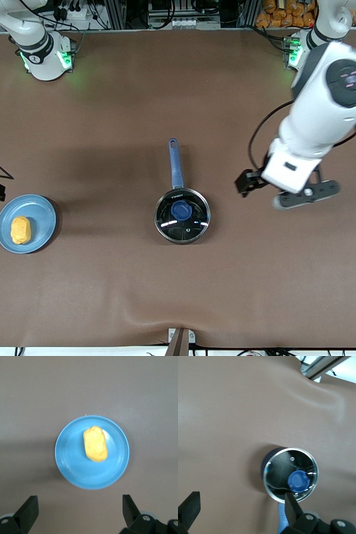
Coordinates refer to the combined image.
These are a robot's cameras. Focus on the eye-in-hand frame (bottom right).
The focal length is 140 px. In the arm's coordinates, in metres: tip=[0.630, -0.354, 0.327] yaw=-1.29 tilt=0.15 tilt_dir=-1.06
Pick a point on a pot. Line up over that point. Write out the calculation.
Pot: at (266, 467)
Going straight down, the gripper lands at: (234, 460)
Gap right in the picture ≈ 0.087 m
Gap up in the picture ≈ -0.013 m
Picture right, in the arm's axes = (cos(yaw), sin(yaw)) = (cos(-1.29), sin(-1.29)) = (0.277, -0.961)
Picture up, in the arm's axes = (-sin(yaw), cos(yaw)) = (0.961, 0.277)
Move = gap right × picture right + gap up × picture up = 0.087 × (0.277, -0.961) + (-0.013) × (0.961, 0.277) = (0.012, -0.087) m
New position = tip + move = (0.630, -0.354) + (0.012, -0.087) = (0.642, -0.441) m
Distance to move = √(0.012² + (-0.087)²) = 0.088 m
Lined up before moving (within 0.02 m)? 0.088 ≥ 0.02, so no
